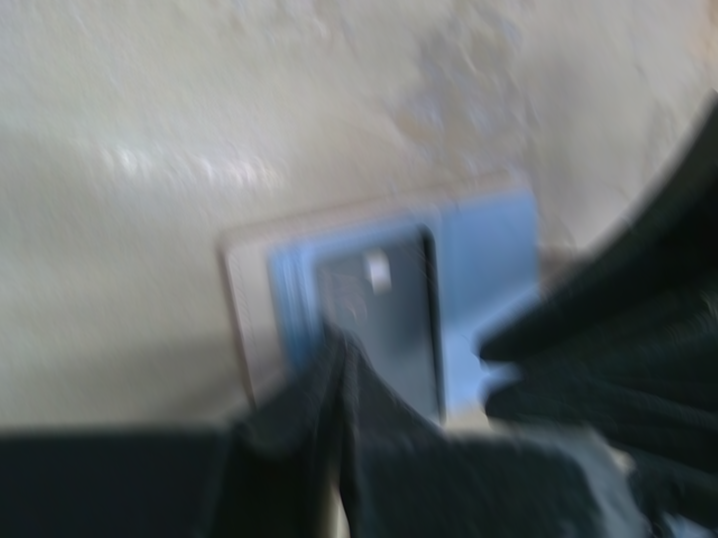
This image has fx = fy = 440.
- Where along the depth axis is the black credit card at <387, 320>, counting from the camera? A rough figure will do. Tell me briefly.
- Roughly 17 centimeters.
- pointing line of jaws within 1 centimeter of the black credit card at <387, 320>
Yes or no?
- no
